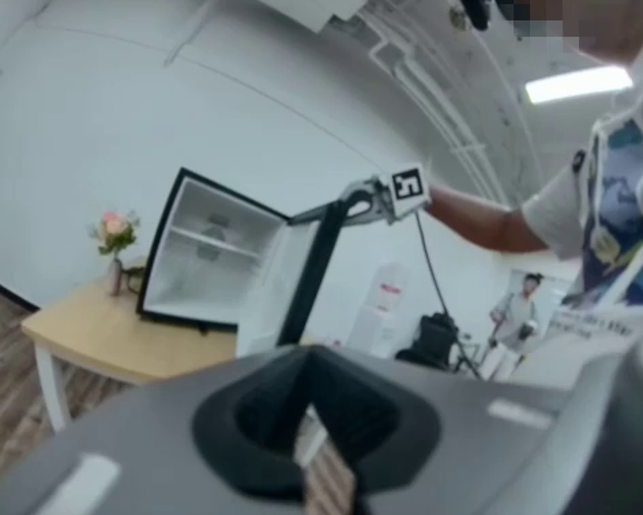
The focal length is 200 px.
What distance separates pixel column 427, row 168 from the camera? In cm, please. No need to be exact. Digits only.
220
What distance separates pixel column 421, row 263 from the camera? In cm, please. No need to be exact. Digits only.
235
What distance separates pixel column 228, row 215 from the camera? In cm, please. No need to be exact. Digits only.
79
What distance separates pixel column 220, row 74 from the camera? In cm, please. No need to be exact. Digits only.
105
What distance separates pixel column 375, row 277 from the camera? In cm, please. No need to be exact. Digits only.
200
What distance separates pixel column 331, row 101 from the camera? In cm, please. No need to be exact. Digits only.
151
